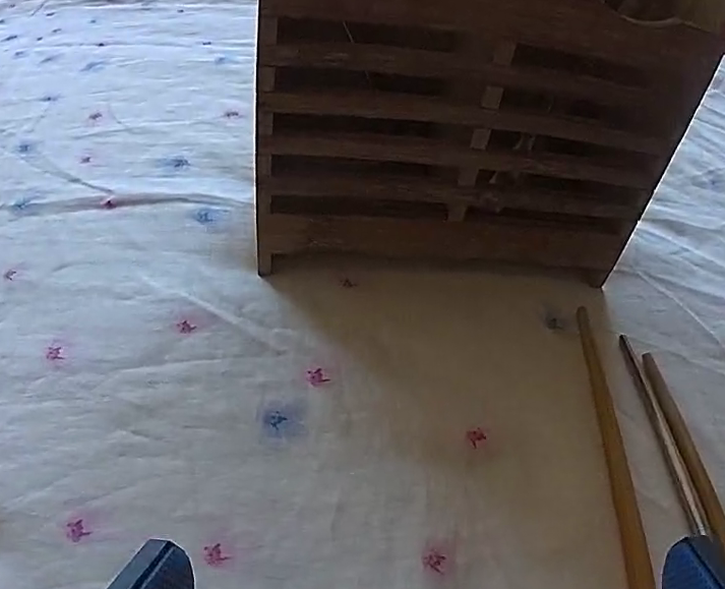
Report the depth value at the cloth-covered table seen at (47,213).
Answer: 23.8 cm
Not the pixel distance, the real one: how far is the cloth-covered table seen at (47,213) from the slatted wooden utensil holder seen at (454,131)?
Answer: 16.7 cm
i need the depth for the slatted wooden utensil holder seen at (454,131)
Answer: 19.6 cm
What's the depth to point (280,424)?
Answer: 18.3 cm
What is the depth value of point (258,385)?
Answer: 19.2 cm
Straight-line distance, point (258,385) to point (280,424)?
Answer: 1.6 cm
